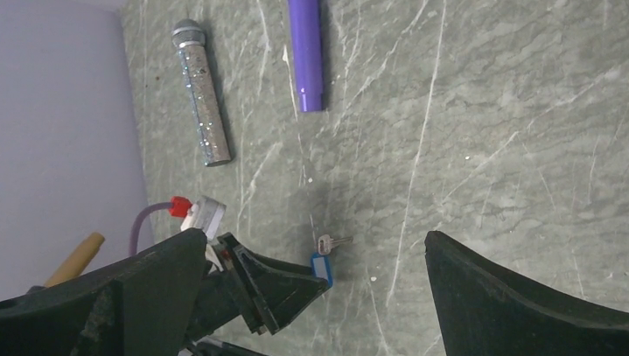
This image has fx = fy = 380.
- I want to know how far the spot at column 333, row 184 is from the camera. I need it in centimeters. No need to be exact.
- 45 centimeters from the camera.
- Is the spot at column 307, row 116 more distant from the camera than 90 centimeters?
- No
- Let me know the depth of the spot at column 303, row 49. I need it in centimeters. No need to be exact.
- 43 centimeters, roughly.
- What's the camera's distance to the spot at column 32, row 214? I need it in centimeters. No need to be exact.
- 73 centimeters or so.
